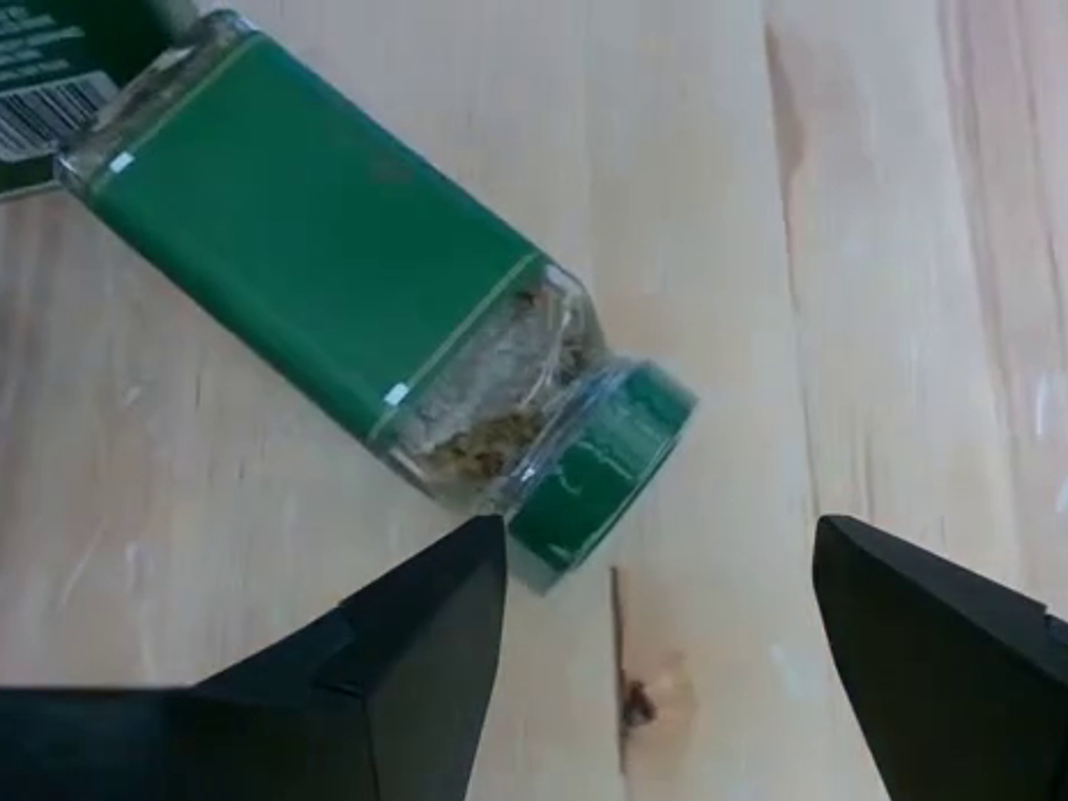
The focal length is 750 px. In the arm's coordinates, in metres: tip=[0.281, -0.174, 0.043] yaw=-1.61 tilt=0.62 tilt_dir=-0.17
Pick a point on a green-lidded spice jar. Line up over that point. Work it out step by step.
Green-lidded spice jar: pixel (408, 309)
Where the gripper would land: (601, 571)
Error right in the picture ≈ -0.035 m
Error up in the picture ≈ 0.037 m
Picture right, in the arm's axes = (cos(yaw), sin(yaw)) = (cos(-1.61), sin(-1.61)) = (-0.039, -0.999)
Picture up, in the arm's axes = (-sin(yaw), cos(yaw)) = (0.999, -0.039)
Move = error right × picture right + error up × picture up = -0.035 × (-0.039, -0.999) + 0.037 × (0.999, -0.039) = (0.038, 0.034) m
Target = tip + move = (0.281, -0.174) + (0.038, 0.034) = (0.319, -0.140) m
Distance to move = √(0.038² + 0.034²) = 0.051 m
Lined up already (within 0.02 m)? 0.051 ≥ 0.02, so no
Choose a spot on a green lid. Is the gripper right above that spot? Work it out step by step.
Green lid: pixel (592, 484)
Where the gripper would land: (601, 571)
Error right in the picture ≈ -0.005 m
Error up in the picture ≈ 0.011 m
Picture right, in the arm's axes = (cos(yaw), sin(yaw)) = (cos(-1.61), sin(-1.61)) = (-0.039, -0.999)
Picture up, in the arm's axes = (-sin(yaw), cos(yaw)) = (0.999, -0.039)
Move = error right × picture right + error up × picture up = -0.005 × (-0.039, -0.999) + 0.011 × (0.999, -0.039) = (0.011, 0.005) m
Target = tip + move = (0.281, -0.174) + (0.011, 0.005) = (0.292, -0.169) m
Distance to move = √(0.011² + 0.005²) = 0.012 m
Lined up (within 0.02 m)? 0.012 < 0.02, so yes
